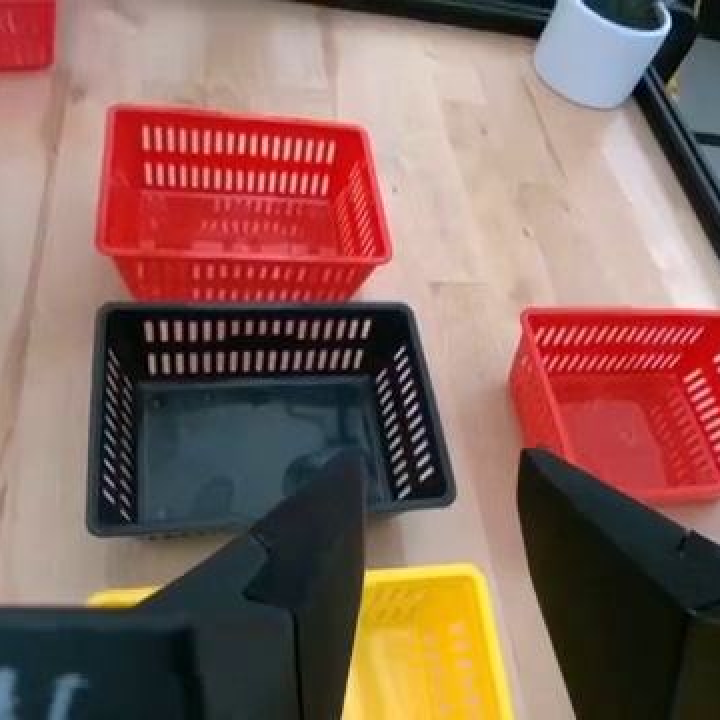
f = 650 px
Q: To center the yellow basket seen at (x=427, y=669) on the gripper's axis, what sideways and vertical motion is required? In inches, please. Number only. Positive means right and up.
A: (+0.4, -6.7)
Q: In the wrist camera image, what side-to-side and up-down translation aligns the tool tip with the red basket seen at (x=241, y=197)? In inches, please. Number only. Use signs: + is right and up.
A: (-4.0, +0.4)
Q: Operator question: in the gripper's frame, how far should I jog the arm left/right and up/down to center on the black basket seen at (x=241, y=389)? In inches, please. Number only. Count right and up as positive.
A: (-3.3, -3.1)
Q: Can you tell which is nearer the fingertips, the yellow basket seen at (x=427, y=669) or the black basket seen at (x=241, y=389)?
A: yellow basket
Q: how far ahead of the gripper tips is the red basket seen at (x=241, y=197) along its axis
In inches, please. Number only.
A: 13.2
